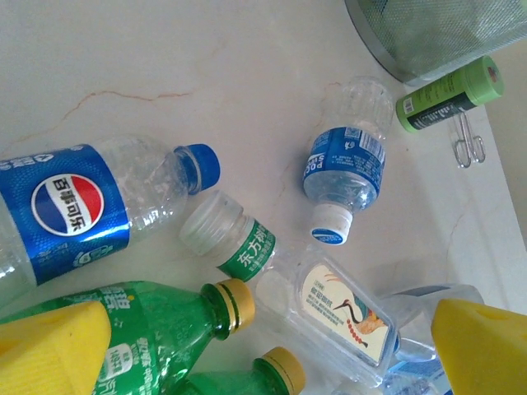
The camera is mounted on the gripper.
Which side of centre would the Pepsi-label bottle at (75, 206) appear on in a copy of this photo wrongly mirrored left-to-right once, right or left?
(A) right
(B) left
A
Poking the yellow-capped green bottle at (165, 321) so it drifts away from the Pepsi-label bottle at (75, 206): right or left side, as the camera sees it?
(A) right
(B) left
B
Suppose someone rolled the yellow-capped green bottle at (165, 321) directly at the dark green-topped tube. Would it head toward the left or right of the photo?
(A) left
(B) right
B
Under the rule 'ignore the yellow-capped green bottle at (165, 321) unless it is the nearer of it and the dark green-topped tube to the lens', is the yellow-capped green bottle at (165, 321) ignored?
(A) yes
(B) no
B
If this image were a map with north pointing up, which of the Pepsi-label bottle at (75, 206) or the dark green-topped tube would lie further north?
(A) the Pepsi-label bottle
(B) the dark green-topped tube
B
